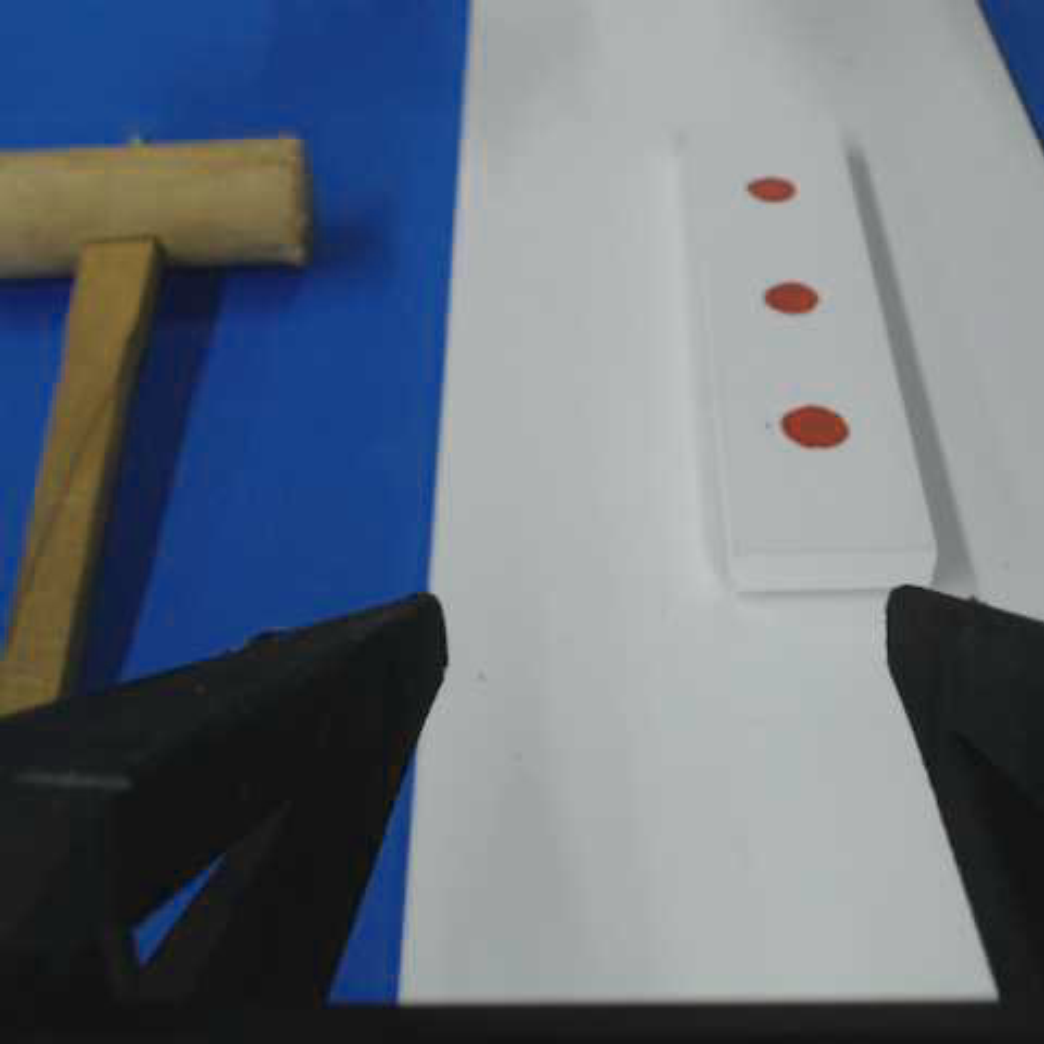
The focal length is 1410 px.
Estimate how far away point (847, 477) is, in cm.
40.0
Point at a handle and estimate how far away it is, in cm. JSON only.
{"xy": [118, 272], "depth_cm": 46.5}
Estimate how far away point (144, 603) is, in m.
0.389
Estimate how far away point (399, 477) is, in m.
0.425
